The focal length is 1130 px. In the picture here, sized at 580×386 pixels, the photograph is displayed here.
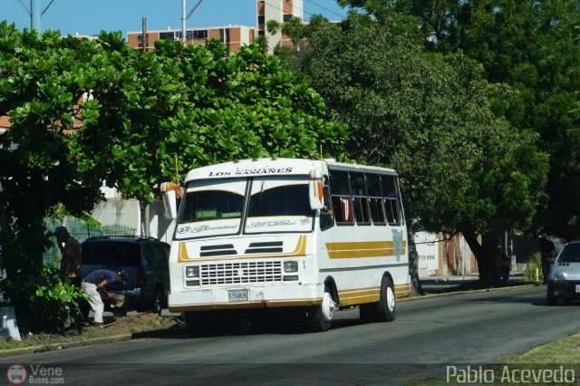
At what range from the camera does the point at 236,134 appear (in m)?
25.7

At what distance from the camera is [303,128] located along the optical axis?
27.8 metres

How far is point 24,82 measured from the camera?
17.3 meters

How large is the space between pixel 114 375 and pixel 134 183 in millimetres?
9149

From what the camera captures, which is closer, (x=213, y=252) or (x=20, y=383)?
(x=20, y=383)

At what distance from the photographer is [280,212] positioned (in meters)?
19.4

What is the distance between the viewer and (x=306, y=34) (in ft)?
133

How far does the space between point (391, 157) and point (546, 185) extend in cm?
1481

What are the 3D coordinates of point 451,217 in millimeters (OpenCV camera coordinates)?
(5912, 911, 41250)

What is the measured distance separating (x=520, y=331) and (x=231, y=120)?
363 inches

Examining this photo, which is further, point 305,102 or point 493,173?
point 493,173

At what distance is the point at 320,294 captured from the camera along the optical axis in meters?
19.0

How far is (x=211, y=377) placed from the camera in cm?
1268

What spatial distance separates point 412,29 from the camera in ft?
136

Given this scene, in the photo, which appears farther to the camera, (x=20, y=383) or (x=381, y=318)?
(x=381, y=318)

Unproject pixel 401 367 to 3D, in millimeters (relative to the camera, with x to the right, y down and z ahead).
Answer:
(1357, 2115, 13688)

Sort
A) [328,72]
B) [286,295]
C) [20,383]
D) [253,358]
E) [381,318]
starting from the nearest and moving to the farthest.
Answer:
[20,383] → [253,358] → [286,295] → [381,318] → [328,72]

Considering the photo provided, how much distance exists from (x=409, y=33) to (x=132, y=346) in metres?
24.1

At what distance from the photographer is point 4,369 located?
14266 mm

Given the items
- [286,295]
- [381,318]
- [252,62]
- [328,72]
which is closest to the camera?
[286,295]

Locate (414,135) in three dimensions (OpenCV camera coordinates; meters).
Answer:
(3.76, -1.74, 34.06)

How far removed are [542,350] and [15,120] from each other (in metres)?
8.61

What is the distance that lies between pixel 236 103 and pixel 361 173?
5.86 metres
